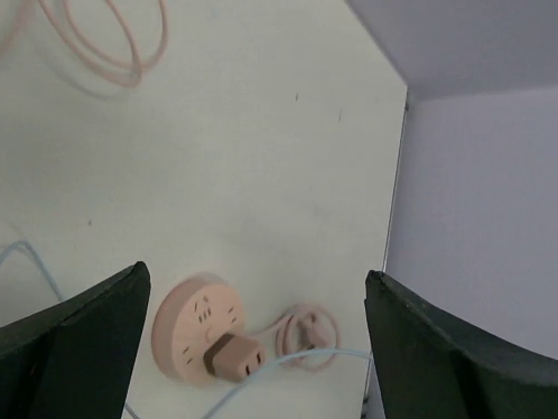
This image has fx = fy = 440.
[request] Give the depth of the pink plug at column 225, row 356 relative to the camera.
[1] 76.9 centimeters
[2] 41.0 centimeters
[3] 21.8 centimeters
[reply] 2
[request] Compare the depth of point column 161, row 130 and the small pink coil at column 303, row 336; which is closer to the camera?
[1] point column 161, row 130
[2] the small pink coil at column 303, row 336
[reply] 1
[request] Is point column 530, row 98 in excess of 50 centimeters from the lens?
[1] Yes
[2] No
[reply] 1
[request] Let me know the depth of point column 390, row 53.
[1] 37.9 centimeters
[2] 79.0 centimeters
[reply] 2
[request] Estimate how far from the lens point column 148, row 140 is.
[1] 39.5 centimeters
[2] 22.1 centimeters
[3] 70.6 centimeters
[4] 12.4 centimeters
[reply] 1
